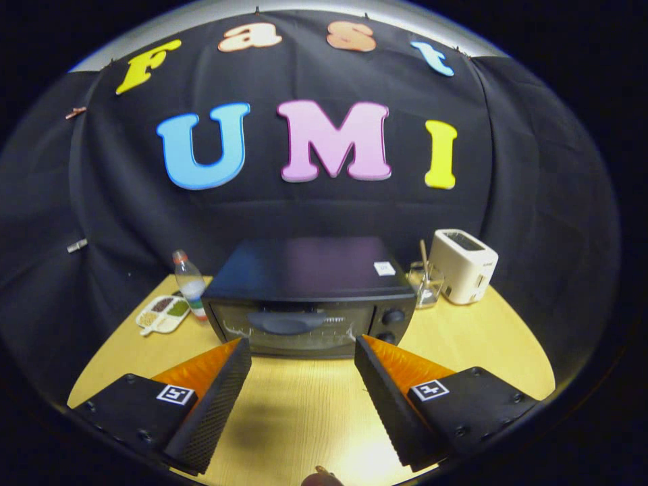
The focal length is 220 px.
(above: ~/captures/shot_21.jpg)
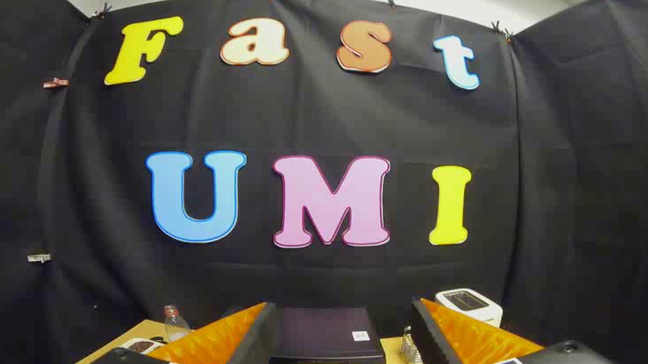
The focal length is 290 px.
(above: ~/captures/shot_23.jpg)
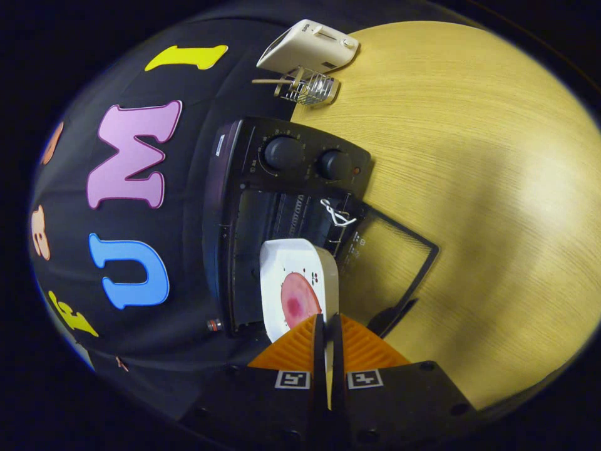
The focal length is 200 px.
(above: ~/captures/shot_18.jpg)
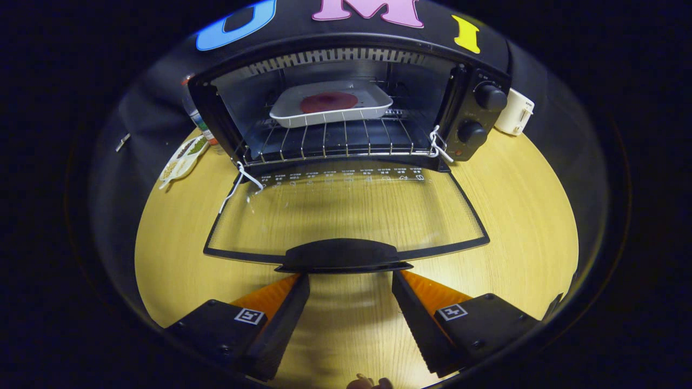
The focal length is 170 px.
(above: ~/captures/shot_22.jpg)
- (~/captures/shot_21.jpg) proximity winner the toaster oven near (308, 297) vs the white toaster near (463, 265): the toaster oven
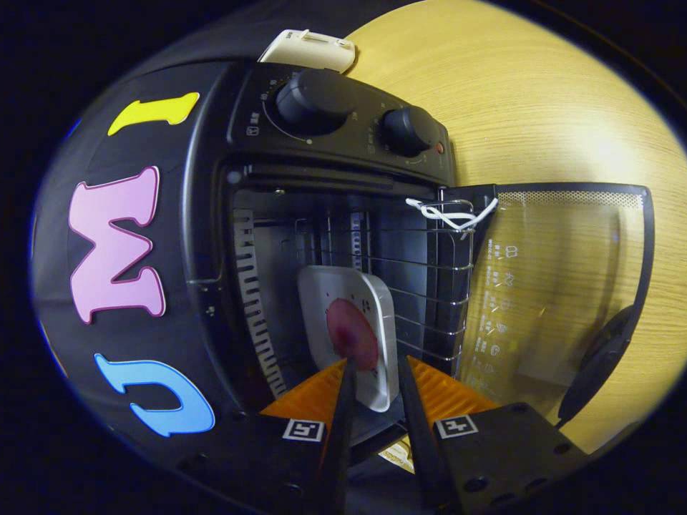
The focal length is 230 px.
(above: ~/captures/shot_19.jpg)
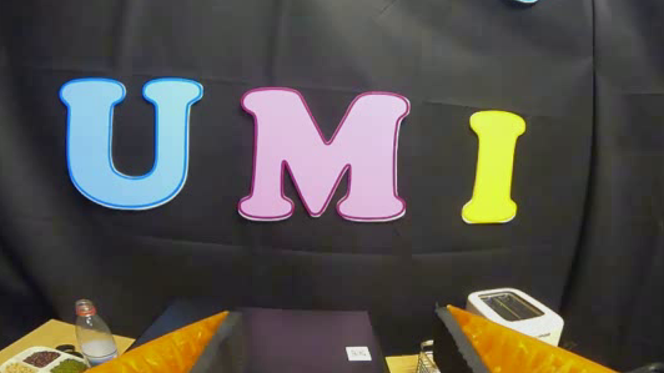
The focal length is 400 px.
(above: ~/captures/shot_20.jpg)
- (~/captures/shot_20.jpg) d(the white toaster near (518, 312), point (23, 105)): 1.156m
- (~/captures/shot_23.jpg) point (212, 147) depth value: 0.786m
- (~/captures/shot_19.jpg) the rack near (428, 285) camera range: 0.169m
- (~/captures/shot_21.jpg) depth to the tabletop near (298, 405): 0.266m
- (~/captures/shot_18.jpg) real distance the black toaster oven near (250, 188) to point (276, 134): 0.062m
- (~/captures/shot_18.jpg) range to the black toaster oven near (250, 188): 0.183m
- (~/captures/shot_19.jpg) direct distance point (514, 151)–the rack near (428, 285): 0.151m
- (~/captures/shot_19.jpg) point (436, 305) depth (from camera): 0.164m
